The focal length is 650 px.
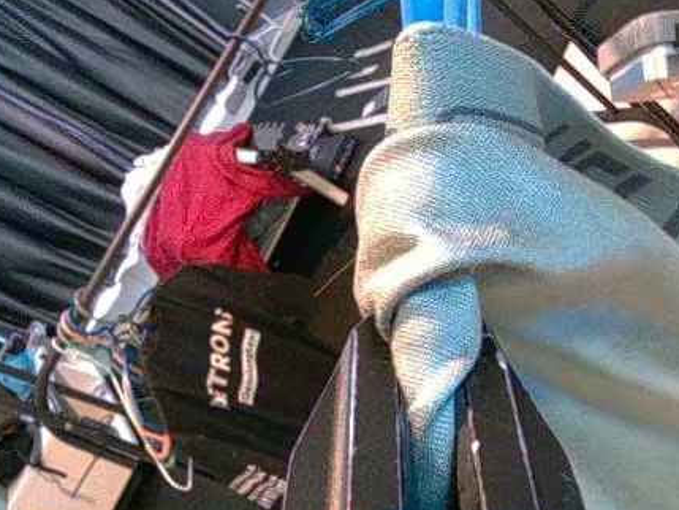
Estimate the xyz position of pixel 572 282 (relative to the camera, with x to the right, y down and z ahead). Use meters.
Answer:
(0.037, 0.004, 0.102)

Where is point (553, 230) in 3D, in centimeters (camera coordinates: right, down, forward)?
(3.3, -0.4, 9.7)

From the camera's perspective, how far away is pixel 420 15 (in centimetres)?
10.9

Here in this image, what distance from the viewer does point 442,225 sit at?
87 millimetres

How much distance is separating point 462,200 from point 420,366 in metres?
0.024

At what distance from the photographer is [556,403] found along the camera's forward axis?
110 mm

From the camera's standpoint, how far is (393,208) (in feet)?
0.292

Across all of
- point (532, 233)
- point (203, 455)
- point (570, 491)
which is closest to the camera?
point (570, 491)

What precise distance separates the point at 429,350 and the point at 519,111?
44 millimetres

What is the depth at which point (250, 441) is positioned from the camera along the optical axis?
928 millimetres

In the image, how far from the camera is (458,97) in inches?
3.76

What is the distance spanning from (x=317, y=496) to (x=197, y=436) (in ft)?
2.896

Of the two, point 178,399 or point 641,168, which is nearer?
point 641,168

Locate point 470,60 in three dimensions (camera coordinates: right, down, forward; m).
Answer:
(0.021, -0.030, 0.099)

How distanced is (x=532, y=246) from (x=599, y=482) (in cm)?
4.8

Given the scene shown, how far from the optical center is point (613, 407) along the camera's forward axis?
0.117 meters

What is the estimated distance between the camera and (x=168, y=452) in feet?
2.971

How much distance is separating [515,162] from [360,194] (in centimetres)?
2.3

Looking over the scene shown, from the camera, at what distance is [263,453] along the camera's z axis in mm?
927

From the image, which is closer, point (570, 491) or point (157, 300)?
point (570, 491)

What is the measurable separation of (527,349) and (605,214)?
1.02 inches

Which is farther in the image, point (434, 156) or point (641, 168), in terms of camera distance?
point (641, 168)

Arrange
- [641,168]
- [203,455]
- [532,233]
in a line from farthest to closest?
[203,455] → [641,168] → [532,233]
